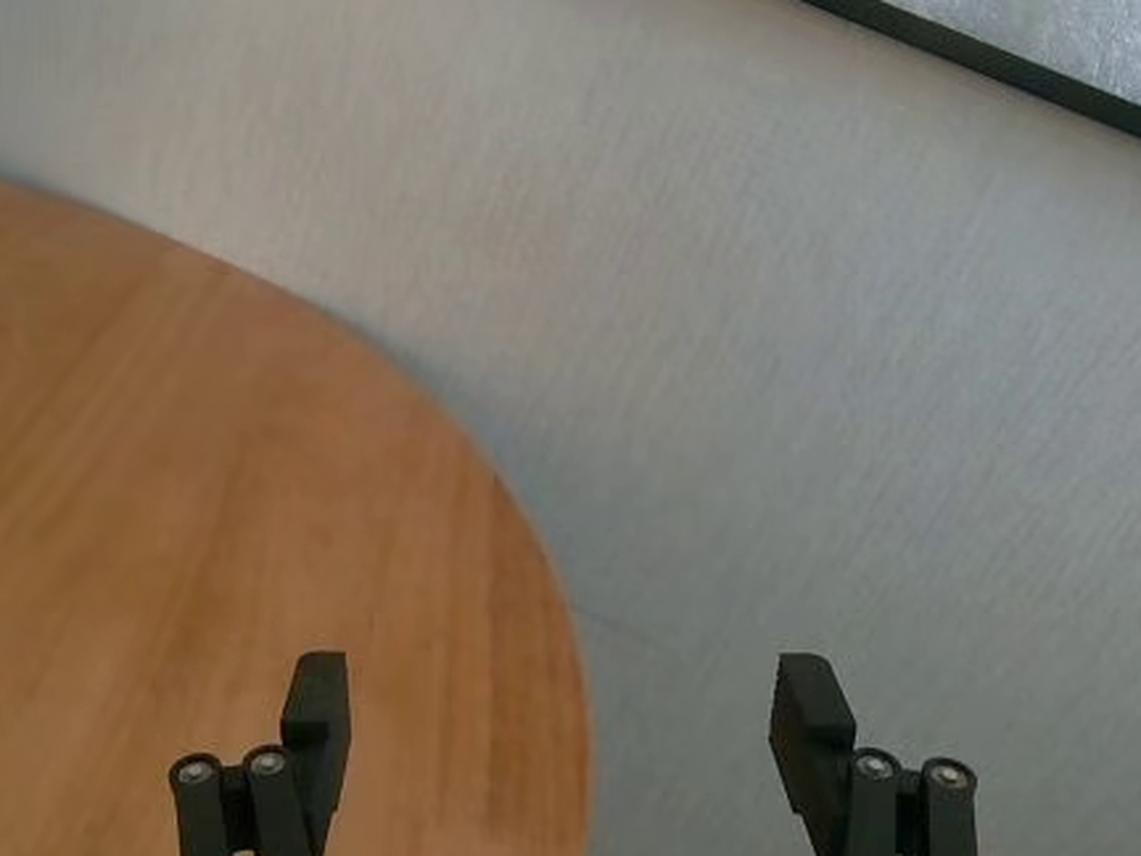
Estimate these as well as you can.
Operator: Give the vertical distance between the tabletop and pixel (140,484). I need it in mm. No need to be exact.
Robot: Measured up from the tabletop, pixel (140,484) is at 0 mm.
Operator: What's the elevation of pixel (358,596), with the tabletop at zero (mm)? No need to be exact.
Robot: Relative to the tabletop, the height of pixel (358,596) is 0 mm.
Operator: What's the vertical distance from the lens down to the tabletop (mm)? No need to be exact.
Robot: The camera is 252 mm above the tabletop.
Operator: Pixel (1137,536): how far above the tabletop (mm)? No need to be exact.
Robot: Measured up from the tabletop, pixel (1137,536) is at 65 mm.
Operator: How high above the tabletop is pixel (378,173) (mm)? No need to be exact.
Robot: Pixel (378,173) is 83 mm above the tabletop.
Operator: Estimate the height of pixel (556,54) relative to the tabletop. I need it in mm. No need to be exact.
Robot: Measured up from the tabletop, pixel (556,54) is at 173 mm.
